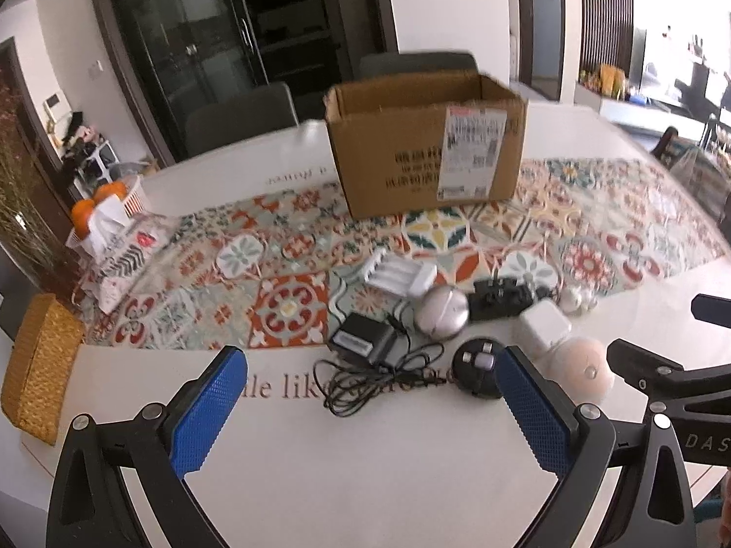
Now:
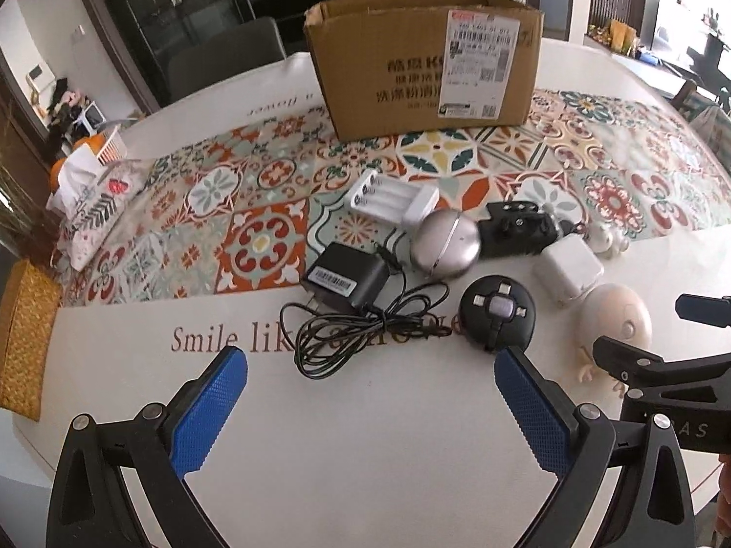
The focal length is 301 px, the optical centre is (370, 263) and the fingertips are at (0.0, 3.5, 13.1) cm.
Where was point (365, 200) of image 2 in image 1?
[376, 275]
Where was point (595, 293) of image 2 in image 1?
[562, 346]
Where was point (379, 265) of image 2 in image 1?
[390, 330]
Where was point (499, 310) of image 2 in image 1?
[482, 364]
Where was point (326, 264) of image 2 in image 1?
[347, 329]
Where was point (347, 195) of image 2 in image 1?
[361, 270]
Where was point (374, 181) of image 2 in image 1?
[383, 258]
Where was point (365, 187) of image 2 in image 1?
[376, 264]
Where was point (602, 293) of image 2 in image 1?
[568, 346]
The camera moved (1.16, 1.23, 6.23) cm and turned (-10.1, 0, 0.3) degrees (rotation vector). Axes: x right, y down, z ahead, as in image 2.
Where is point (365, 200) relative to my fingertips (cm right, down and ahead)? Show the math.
In image 1: (376, 275)
Lens distortion: small
Without the rotation = (376, 275) rotated by (10.1, 0, -0.3) degrees = (376, 222)
Disparity in y = 222 − 200 = 22 px
Pixels from centre = 222 − 263 = -41 px
Depth = (focal length × move down − pixels from centre × move ahead) / disparity = (301 × 1.23 − (-41) × 6.23) / 22 = (370.23 − (-255.43)) / 22 = 625.66 / 22 = 28.4 cm
Right of the camera ≈ -0.5 cm
Down from the camera ≈ -6.1 cm
From the fingertips = (right, down, depth) − fingertips = (-0.5, -6.1, 28.4) − (0.0, 3.5, 13.1) = (-0.5, -9.6, 15.3) cm
If I closed now, would that point be between the fingertips? no
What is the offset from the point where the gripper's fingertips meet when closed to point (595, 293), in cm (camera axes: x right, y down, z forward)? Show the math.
In image 1: (562, 346)
Lens distortion: too large to triangulate
Depth ≈ 17.9 cm
Right of the camera ≈ 16.9 cm
Down from the camera ≈ 2.2 cm
From the fingertips = (right, down, depth) − fingertips = (16.9, 2.2, 17.9) − (0.0, 3.5, 13.1) = (16.9, -1.3, 4.8) cm
If I closed now, would that point be between the fingertips? no
